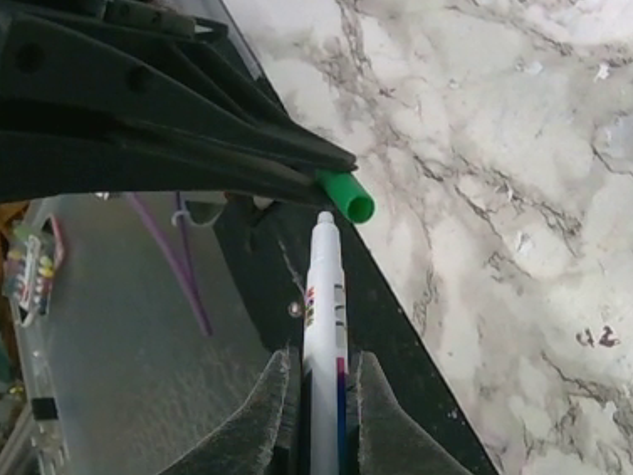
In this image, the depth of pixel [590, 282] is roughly 313 millimeters.
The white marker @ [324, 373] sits 135 millimeters from the camera.
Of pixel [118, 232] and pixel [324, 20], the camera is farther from pixel [118, 232].
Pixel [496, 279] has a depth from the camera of 356 millimeters.
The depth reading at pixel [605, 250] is 310 millimeters.
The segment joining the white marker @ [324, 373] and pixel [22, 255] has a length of 858 millimeters.
